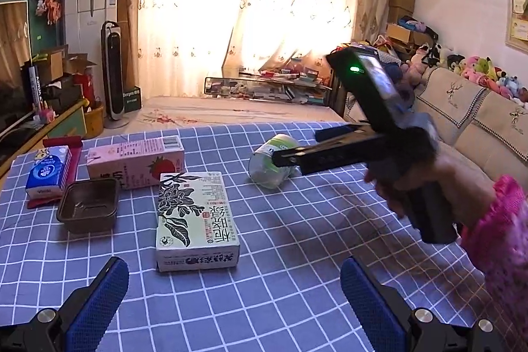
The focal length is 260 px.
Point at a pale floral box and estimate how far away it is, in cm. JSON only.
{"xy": [195, 219], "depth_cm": 23.6}
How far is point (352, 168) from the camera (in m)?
0.392
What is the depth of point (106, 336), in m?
0.163
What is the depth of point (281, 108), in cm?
225.2
